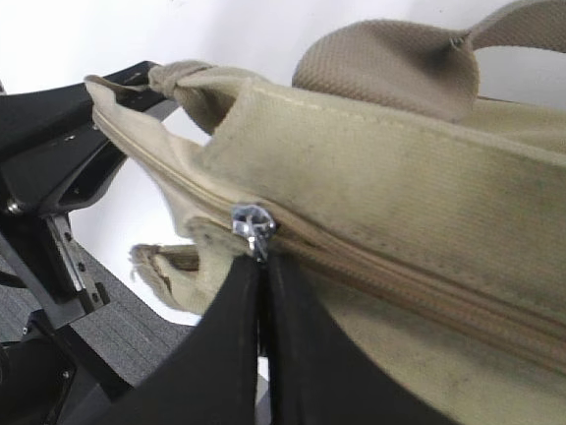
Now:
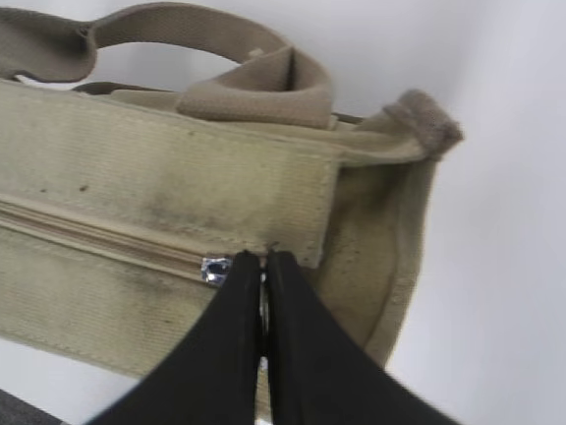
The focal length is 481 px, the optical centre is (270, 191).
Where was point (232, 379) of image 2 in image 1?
on the gripper
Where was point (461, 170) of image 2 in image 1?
out of view
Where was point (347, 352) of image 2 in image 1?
on the gripper
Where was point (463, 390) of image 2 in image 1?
out of view
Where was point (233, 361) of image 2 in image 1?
on the gripper
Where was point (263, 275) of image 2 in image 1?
on the gripper
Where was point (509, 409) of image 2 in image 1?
out of view
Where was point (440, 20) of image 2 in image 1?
out of view
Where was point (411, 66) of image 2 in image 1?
out of view
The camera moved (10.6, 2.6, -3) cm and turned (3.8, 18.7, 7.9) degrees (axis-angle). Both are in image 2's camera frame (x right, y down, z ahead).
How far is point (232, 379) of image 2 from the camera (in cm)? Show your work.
Same point in image 1: it moves with the camera, so can't triangulate
Estimated depth: about 7.0 cm
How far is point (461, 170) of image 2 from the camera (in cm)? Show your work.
Same point in image 1: out of view, so can't triangulate
Estimated depth: about 31.1 cm
